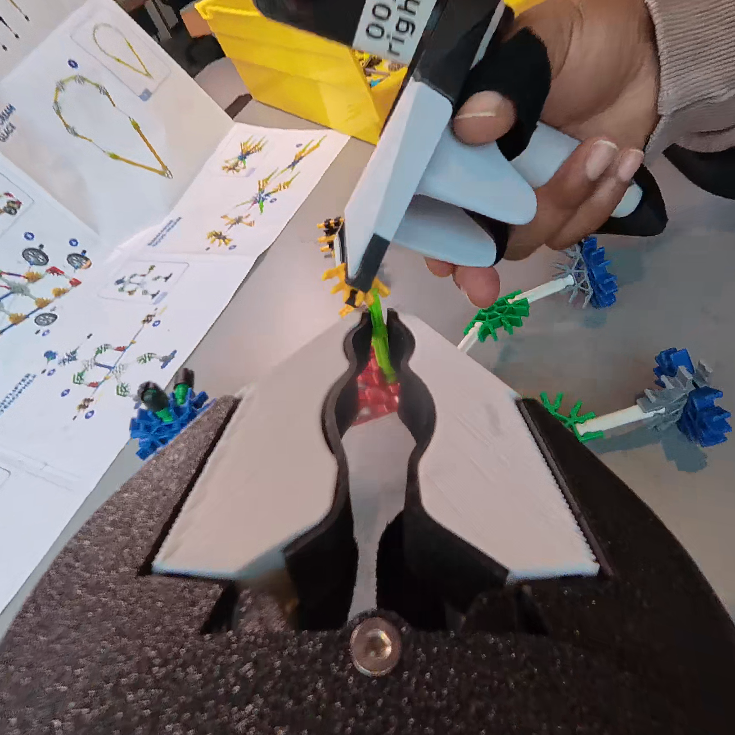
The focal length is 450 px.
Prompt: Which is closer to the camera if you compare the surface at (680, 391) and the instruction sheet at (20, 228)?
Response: the surface at (680, 391)

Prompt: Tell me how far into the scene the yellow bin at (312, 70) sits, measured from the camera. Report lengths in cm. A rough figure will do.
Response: 39 cm

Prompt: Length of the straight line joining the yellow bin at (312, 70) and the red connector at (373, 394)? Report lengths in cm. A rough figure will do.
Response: 35 cm

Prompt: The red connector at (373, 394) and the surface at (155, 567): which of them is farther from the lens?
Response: the red connector at (373, 394)

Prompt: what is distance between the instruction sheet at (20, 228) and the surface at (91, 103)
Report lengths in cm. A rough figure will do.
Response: 13 cm

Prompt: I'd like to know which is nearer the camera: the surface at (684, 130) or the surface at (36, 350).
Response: the surface at (684, 130)

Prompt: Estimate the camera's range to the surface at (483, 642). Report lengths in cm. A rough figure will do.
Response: 5 cm

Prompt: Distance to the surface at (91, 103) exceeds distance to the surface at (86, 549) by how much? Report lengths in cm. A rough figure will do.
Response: 33 cm

